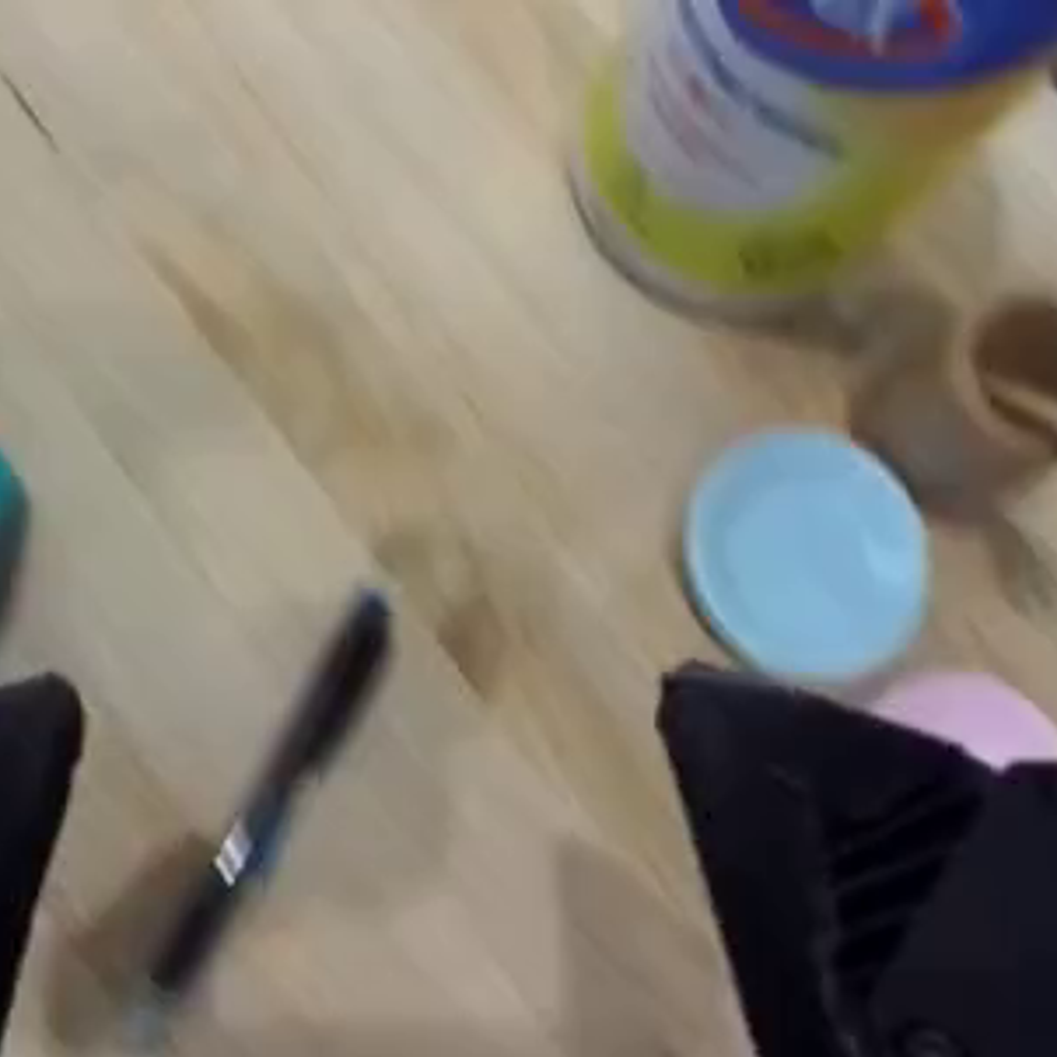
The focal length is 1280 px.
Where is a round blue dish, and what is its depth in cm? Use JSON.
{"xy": [803, 540], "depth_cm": 39.9}
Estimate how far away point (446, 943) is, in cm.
36.7
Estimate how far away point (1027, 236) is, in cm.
45.3
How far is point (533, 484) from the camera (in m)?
0.404
